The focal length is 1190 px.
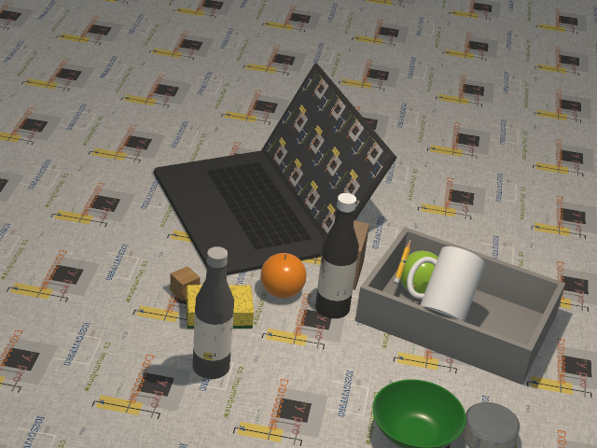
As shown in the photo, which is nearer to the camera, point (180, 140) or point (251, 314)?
point (251, 314)

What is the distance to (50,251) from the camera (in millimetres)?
2108

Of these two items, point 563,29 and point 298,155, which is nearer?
point 298,155

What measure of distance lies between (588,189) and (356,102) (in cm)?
54.3

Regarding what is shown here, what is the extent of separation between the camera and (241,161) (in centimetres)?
237.2

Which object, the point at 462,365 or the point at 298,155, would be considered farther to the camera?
the point at 298,155

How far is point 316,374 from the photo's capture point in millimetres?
1912

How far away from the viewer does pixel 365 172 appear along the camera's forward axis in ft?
7.011

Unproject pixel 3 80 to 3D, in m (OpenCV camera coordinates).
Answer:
(-0.639, -0.310, 2.566)

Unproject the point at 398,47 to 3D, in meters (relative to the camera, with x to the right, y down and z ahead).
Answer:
(0.241, -0.425, 2.848)

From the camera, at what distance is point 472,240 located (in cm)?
224.3

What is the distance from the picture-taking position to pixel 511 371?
1.930 meters

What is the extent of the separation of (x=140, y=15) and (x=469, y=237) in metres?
1.078

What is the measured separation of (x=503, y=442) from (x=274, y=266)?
0.493 metres

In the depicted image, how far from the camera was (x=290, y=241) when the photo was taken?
85.45 inches

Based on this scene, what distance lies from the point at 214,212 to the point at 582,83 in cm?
104.1

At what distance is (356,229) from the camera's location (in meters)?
2.092
